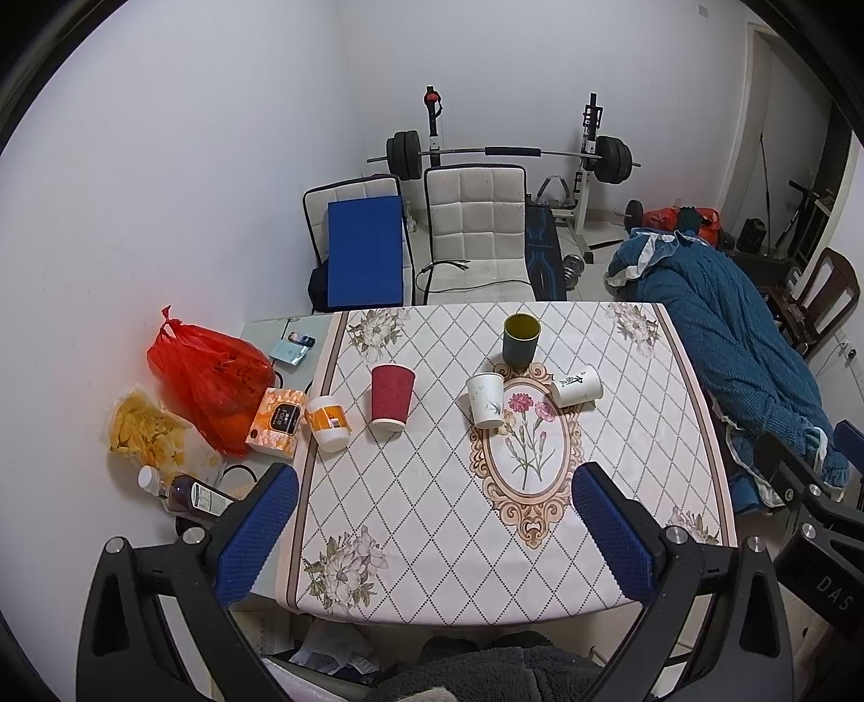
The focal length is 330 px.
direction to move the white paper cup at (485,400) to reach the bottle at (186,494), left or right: left
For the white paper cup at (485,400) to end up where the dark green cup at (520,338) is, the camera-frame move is 85 mm to the right, 121 mm up and 65 mm forward.
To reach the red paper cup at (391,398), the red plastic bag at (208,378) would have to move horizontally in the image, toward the right.
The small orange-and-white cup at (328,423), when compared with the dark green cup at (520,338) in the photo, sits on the left.
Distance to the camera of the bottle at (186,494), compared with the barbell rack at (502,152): closer.
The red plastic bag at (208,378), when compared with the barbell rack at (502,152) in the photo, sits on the left.
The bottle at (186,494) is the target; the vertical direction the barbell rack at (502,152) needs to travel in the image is down.
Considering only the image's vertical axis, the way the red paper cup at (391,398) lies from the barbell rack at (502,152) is down.
